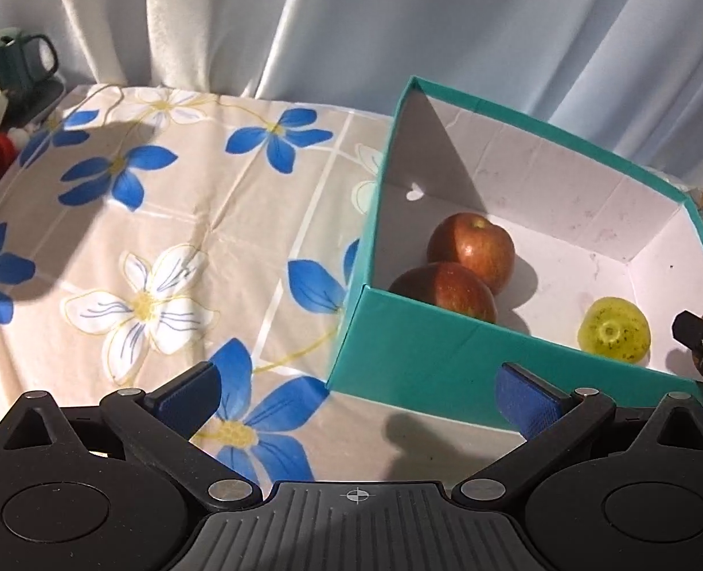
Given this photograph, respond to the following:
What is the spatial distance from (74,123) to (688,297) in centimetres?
60.4

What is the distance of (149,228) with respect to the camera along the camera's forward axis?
294mm

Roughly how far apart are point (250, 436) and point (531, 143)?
296 millimetres

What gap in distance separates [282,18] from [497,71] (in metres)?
0.241

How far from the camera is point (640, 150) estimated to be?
480 mm

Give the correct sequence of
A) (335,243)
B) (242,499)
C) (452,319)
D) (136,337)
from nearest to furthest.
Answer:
(242,499) < (452,319) < (136,337) < (335,243)

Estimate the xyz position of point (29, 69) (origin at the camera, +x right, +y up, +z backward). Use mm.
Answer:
(-369, 238, -337)

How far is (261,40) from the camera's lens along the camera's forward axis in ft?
1.193

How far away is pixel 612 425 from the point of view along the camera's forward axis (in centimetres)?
8.0

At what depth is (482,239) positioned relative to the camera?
0.279 meters

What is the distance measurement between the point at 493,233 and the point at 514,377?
0.177m

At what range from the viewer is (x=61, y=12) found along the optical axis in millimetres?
305

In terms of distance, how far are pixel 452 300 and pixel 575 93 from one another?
38.0 cm

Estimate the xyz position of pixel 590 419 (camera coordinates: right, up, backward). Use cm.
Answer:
(5.1, -2.9, -7.9)

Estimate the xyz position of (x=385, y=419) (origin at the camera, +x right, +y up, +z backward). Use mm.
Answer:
(21, -82, -252)

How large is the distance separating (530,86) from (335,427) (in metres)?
0.421

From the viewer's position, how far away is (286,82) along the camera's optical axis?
403 millimetres

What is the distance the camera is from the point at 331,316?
287mm

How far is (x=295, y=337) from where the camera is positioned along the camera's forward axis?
272mm

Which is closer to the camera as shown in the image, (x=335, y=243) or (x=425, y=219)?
(x=335, y=243)

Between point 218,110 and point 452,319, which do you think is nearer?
point 452,319

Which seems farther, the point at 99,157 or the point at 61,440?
the point at 99,157

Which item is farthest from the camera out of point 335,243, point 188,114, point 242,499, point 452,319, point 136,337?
point 188,114
